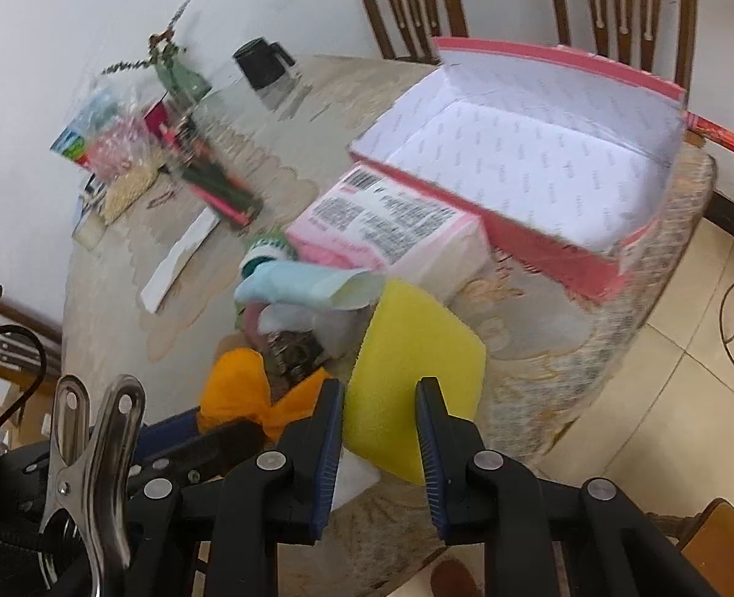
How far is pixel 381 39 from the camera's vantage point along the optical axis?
1056 mm

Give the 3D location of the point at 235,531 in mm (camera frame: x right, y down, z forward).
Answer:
(-26, 44, 59)

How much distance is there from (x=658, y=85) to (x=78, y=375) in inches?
32.62

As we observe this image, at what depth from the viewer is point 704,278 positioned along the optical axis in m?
0.789

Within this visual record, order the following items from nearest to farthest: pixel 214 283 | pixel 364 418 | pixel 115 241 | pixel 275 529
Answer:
pixel 275 529 → pixel 364 418 → pixel 214 283 → pixel 115 241

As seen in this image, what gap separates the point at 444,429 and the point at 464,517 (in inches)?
1.13

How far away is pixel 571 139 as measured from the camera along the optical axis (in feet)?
0.994

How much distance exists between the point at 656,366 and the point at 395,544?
937mm

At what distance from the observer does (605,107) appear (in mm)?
254

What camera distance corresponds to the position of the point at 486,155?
337 millimetres

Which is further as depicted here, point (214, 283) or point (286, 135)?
point (286, 135)

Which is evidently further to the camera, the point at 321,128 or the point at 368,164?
the point at 321,128

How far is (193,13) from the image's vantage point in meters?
0.889

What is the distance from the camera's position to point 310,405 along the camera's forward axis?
0.154m

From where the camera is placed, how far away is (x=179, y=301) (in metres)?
0.441

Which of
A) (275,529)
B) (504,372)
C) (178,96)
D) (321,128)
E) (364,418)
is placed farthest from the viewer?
(178,96)

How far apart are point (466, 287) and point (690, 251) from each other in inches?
43.19

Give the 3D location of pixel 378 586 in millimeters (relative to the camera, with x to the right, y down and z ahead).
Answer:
(5, 191, 196)

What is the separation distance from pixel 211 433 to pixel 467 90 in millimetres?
428

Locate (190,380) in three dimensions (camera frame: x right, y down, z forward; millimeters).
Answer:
(-188, 87, 362)

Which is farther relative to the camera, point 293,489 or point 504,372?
point 504,372

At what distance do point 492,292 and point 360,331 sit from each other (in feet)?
0.353

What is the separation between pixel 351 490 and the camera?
0.220 metres
